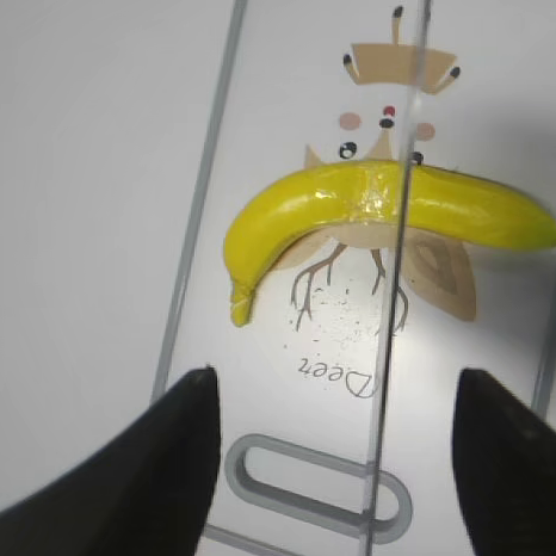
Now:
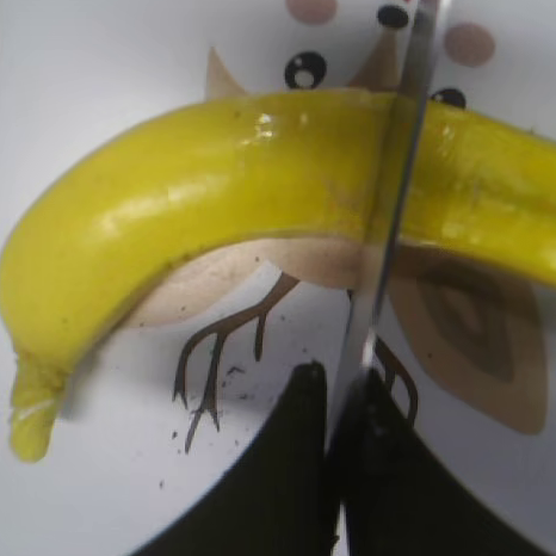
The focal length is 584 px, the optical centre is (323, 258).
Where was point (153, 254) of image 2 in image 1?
[281, 234]
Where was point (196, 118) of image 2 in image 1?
[294, 182]
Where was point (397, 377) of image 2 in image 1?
[397, 293]
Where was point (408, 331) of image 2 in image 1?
[401, 271]
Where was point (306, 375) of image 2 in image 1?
on the gripper
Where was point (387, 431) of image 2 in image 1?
on the gripper
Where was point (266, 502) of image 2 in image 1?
on the gripper
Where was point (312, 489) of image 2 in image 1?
on the gripper
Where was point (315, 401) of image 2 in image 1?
on the gripper
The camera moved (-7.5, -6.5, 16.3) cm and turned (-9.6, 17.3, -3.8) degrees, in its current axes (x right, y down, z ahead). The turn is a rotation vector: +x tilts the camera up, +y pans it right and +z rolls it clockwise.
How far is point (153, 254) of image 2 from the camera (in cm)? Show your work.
Same point in image 1: (281, 234)
Lens distortion: small
Without the rotation = (281, 234) rotated by (9.6, -17.3, 3.8) degrees = (96, 119)
Disparity in y = 119 - 254 = -135 px
Pixels from centre = 119 - 258 = -139 px
Depth = (focal length * move down - pixels from centre * move ahead) / disparity = (584 * (-6.5) - (-139) * 16.3) / (-135) = (-3796 - (-2265.7)) / (-135) = -1530.3 / (-135) = 11.3 cm
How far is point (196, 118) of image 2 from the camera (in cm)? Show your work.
Same point in image 1: (294, 182)
Lens distortion: small
Without the rotation = (294, 182) rotated by (9.6, -17.3, 3.8) degrees = (113, 62)
Disparity in x = 113 - 196 = -83 px
Pixels from centre = 113 - 323 = -210 px
Depth = (focal length * move right - pixels from centre * move ahead) / disparity = (584 * (-7.5) - (-210) * 16.3) / (-83) = (-4380 - (-3423)) / (-83) = -957 / (-83) = 11.5 cm
